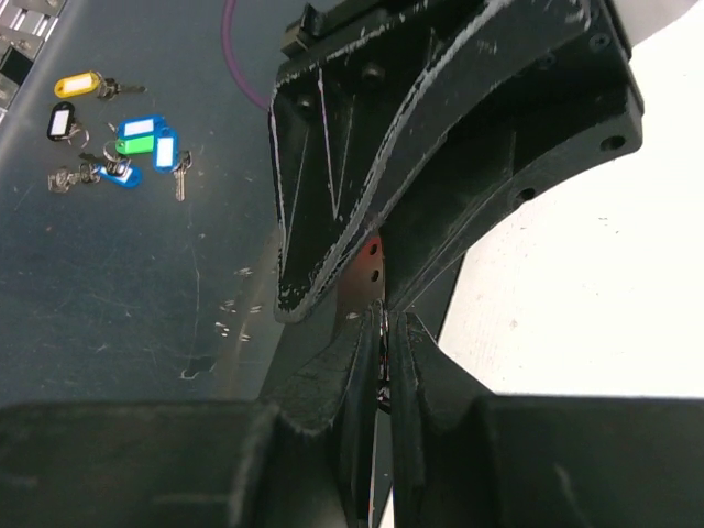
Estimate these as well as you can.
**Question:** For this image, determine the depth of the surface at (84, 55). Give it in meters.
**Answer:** around 0.540 m

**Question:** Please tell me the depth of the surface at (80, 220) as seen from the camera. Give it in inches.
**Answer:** around 19.4 in

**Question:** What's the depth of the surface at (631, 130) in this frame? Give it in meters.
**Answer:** around 0.139 m

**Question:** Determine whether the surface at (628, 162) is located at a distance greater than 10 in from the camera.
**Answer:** yes

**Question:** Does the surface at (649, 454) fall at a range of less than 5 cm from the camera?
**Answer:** yes

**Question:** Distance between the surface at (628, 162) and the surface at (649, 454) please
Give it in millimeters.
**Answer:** around 463 mm

